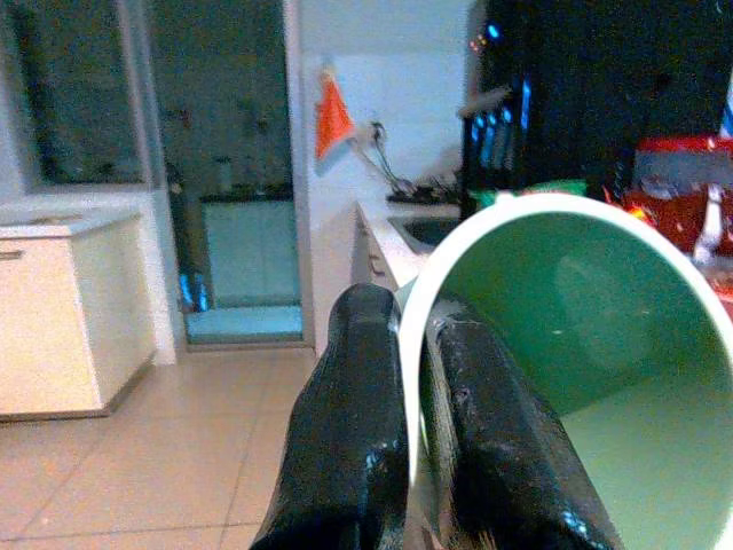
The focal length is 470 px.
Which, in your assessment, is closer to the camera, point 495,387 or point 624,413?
point 495,387

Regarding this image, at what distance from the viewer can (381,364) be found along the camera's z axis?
6.6cm

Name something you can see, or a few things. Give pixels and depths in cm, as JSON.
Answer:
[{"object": "green cup", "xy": [584, 367], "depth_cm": 12.3}]

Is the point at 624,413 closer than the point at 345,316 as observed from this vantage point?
No

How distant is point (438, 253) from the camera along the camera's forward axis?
0.275 ft

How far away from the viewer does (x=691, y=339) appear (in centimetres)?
9.3

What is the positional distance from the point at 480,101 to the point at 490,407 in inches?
29.54

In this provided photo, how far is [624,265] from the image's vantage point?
0.315 feet

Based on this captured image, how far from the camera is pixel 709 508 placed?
8.5 centimetres

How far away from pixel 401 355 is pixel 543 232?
41 millimetres

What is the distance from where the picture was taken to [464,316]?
77 mm

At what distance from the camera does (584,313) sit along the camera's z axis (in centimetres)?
11.5

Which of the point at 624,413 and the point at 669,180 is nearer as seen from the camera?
the point at 624,413

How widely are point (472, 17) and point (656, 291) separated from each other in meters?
0.871

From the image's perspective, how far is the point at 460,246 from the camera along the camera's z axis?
3.30 inches

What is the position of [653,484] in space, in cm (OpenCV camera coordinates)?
(6.1, 4.6, 9.7)

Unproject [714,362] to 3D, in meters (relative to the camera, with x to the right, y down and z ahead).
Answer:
(0.068, 0.019, 0.090)
